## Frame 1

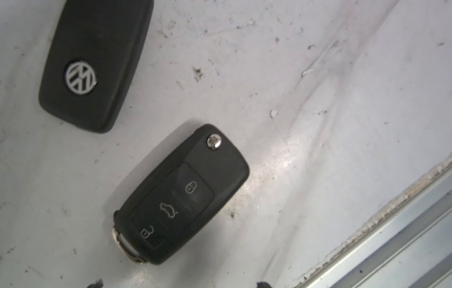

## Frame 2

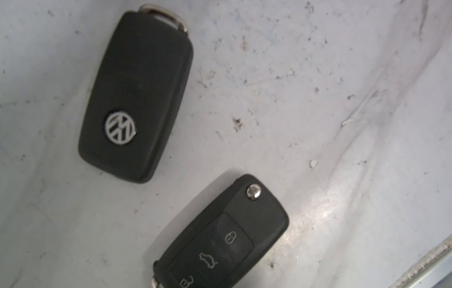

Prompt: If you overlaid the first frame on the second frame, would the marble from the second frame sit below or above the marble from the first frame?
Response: Below.

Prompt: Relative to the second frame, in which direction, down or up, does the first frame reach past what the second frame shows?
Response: Down.

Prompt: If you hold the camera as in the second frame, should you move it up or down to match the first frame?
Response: Down.

